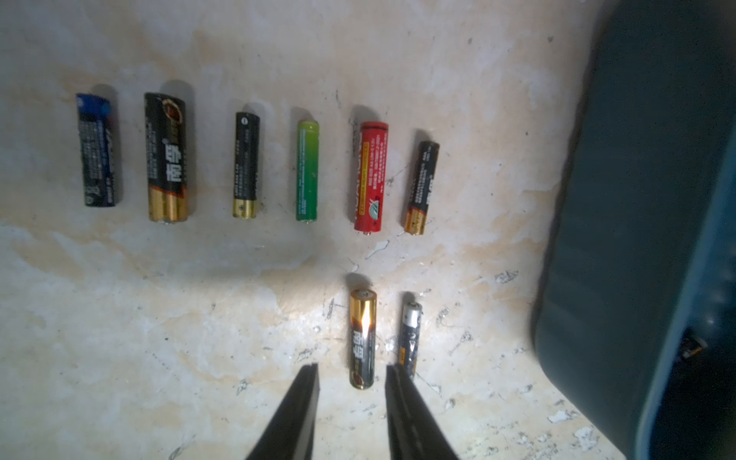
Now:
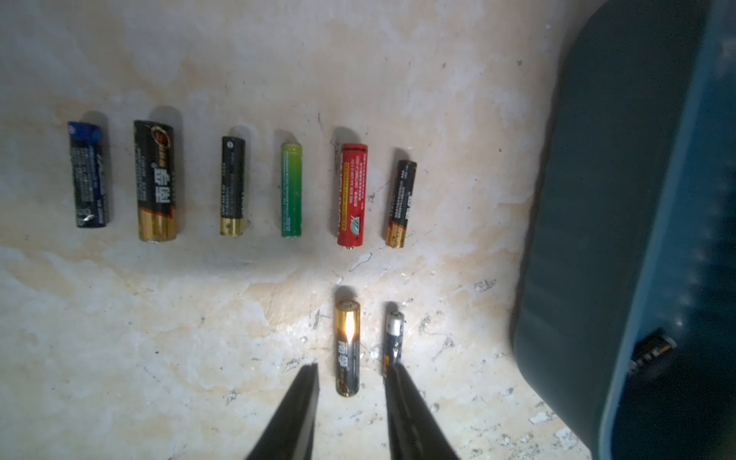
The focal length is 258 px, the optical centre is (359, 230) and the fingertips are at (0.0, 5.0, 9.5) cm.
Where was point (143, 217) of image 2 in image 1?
[154, 196]
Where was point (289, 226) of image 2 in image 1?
[304, 209]
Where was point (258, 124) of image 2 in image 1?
[274, 101]
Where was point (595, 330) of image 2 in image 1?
[638, 323]
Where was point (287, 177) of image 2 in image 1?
[304, 157]
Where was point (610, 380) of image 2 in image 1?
[656, 377]
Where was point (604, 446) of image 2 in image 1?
[641, 446]
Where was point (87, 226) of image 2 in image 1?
[96, 205]
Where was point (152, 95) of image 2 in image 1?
[163, 68]
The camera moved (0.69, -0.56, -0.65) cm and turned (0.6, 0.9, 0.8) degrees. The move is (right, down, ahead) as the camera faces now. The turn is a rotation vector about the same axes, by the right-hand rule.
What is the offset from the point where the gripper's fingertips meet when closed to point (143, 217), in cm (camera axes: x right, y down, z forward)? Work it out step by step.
Match in image 1: (154, 196)
Lens distortion: small, but non-square pixels can throw off triangulation
Estimated depth: about 11.2 cm
Right of the camera = (x - centre x) * depth / focal length = (143 - 359) * 11.2 / 258 = -9.4 cm
Down from the camera = (y - centre y) * depth / focal length = (217 - 230) * 11.2 / 258 = -0.6 cm
Offset = (right, down, depth) - fingertips = (-9.4, -0.6, 11.2) - (0.0, 5.0, 9.5) = (-9.4, -5.6, 1.7) cm
Between the fingers? no
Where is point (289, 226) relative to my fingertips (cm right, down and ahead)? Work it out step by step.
Match in image 1: (304, 209)
Lens distortion: small, but non-square pixels can throw off triangulation
Estimated depth: about 12.6 cm
Right of the camera = (x - centre x) * depth / focal length = (289 - 359) * 12.6 / 258 = -3.4 cm
Down from the camera = (y - centre y) * depth / focal length = (226 - 230) * 12.6 / 258 = -0.2 cm
Offset = (right, down, depth) - fingertips = (-3.4, -0.2, 12.6) - (0.0, 5.0, 9.5) = (-3.4, -5.2, 3.1) cm
Between the fingers? no
